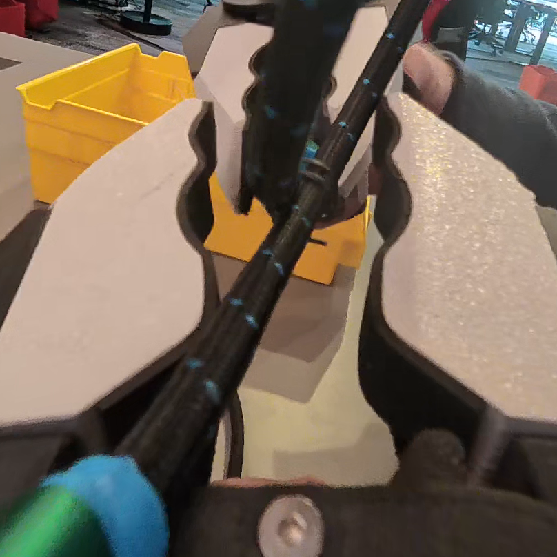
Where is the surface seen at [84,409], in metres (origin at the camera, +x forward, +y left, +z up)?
(0.069, 0.022, -0.013)

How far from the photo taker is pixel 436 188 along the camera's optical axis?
9.4 centimetres

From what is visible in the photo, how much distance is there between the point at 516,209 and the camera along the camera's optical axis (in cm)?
9.0

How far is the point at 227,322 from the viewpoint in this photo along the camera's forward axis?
0.078 meters

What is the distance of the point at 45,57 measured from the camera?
0.790 meters

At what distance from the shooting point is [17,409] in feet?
0.226

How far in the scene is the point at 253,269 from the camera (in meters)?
0.092

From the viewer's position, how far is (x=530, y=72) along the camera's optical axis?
4.226m

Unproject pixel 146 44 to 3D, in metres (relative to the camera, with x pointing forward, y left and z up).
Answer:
(3.489, 0.884, 1.603)

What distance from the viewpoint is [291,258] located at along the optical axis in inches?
3.95

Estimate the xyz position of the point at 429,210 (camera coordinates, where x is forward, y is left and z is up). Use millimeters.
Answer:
(90, -25, 12)

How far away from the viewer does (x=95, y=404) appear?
2.72 inches
